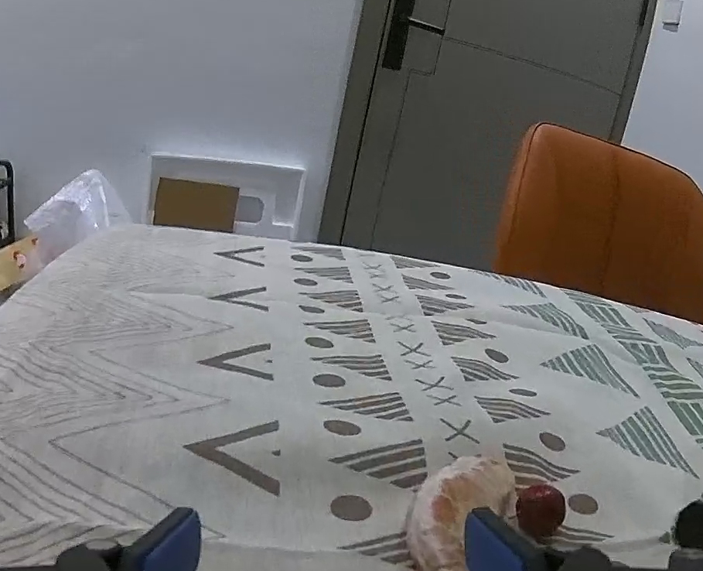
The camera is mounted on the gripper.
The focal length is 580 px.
**Question:** Please report how much more distance separates the camera from the point at column 164, row 79 than from the point at column 686, row 410.
A) 117.6 cm
B) 66.3 cm
**Answer:** A

**Question:** How far would I have to move to get from the point at column 677, row 189 to the point at column 281, row 355 in a straight line?
A) 80.9 cm
B) 38.6 cm
C) 18.4 cm
**Answer:** A

**Question:** Measure how far the point at column 686, row 410 and the point at column 672, row 264 are from each other.
A) 19.2 cm
B) 32.6 cm
C) 94.1 cm
D) 55.4 cm
**Answer:** D

**Question:** How much distance separates the camera from the point at column 677, row 189?
A) 85.1 cm
B) 137.0 cm
**Answer:** A

**Question:** What's the straight distance from the point at column 38, row 413 over to the point at column 604, row 391?
A) 17.5 cm
B) 152.7 cm
C) 36.1 cm
D) 74.2 cm
**Answer:** C

**Question:** For this photo, is the point at column 604, row 391 or the point at column 672, row 264 closer to the camera?
A) the point at column 672, row 264
B) the point at column 604, row 391
**Answer:** B

**Question:** What's the camera depth reading for the point at column 281, row 355?
A) 54.4 cm
B) 34.1 cm
C) 86.9 cm
**Answer:** B

**Question:** Depth of the point at column 38, row 413 from the viewer?
A) 70.5 cm
B) 24.6 cm
C) 41.6 cm
D) 14.5 cm
**Answer:** B

